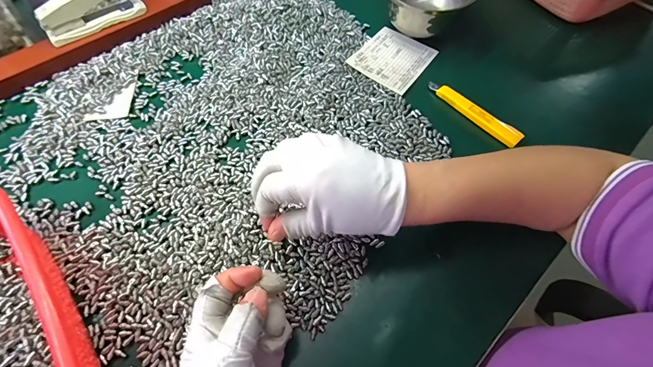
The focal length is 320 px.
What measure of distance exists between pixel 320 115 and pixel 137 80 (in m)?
0.249

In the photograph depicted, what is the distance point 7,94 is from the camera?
1.318 ft

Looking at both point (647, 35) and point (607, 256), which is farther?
point (647, 35)

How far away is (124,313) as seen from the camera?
0.278 metres

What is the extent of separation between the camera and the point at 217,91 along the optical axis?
15.73 inches

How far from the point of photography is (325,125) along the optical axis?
0.379 meters

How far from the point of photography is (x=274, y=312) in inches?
8.86

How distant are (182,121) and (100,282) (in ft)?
0.631

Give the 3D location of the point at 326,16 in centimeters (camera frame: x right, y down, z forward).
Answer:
(0.0, -24.7, 46.8)

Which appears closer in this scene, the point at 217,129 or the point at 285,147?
the point at 285,147

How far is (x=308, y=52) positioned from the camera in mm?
442

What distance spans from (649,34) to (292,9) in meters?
0.529

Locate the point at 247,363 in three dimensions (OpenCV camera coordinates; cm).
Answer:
(-4.7, 10.7, 18.8)

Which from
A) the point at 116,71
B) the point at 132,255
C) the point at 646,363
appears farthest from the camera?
the point at 116,71

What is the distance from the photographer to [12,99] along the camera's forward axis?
0.401 metres

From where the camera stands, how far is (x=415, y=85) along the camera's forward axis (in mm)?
419

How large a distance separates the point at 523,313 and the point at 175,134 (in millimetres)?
543

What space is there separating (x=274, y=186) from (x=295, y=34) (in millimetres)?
305

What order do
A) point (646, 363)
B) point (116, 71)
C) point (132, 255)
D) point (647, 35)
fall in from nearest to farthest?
point (646, 363) < point (132, 255) < point (116, 71) < point (647, 35)

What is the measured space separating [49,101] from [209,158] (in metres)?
0.217

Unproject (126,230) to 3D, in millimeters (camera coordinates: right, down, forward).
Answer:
(-200, 47, 316)

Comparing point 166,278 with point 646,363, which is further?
point 166,278

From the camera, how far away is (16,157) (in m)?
0.356
